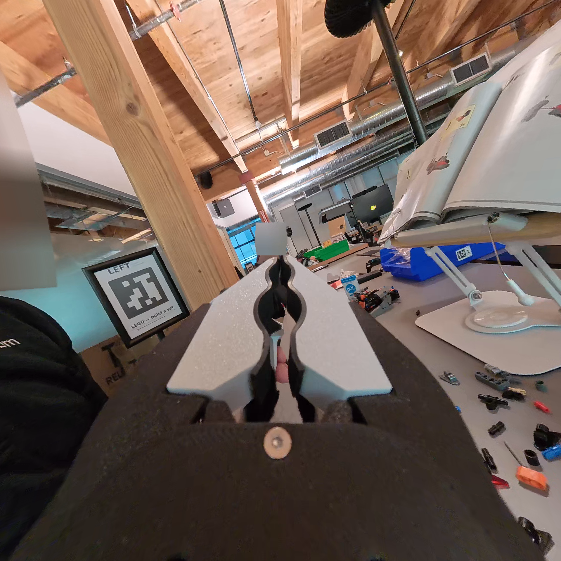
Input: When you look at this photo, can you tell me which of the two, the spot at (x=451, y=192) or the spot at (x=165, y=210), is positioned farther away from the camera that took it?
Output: The spot at (x=165, y=210)
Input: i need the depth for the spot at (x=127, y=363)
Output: 288 cm
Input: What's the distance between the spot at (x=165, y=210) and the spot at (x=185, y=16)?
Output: 273 cm
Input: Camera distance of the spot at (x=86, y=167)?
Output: 241 cm
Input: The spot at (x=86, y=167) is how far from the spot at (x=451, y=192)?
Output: 322 cm
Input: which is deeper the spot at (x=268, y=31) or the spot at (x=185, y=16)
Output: The spot at (x=268, y=31)
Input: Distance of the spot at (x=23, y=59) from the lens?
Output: 201 cm
